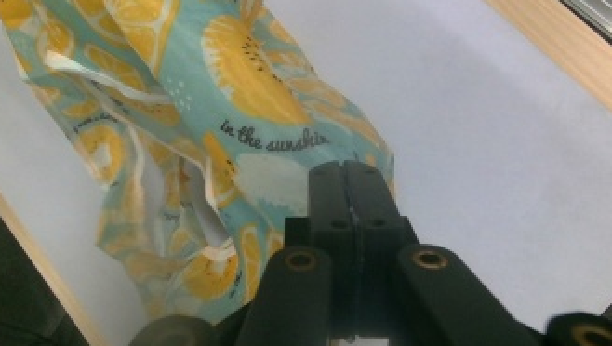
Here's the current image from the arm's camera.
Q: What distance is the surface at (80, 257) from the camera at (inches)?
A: 15.5 inches or so.
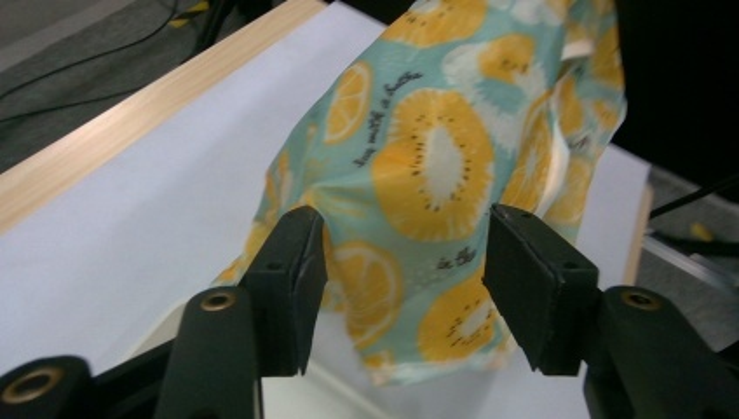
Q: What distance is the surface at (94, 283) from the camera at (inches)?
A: 12.2 inches or so.
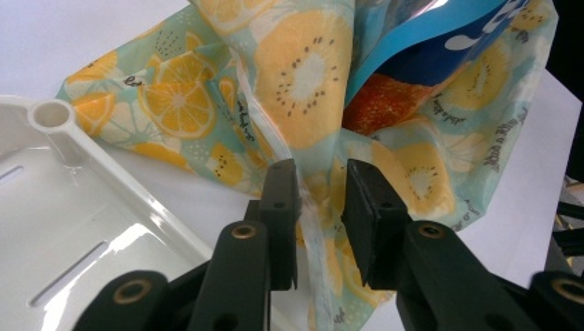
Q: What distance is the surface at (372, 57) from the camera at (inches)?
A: 4.0 inches or so.
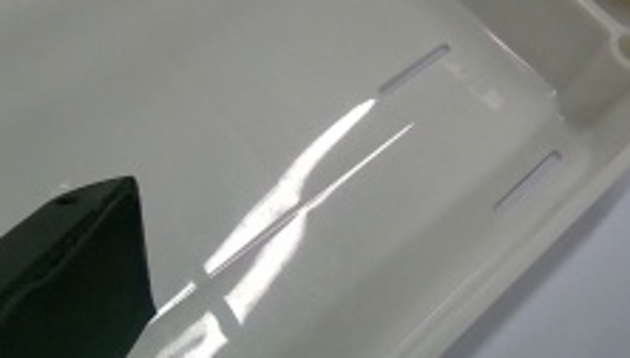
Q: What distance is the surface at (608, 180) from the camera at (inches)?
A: 6.8 inches or so.
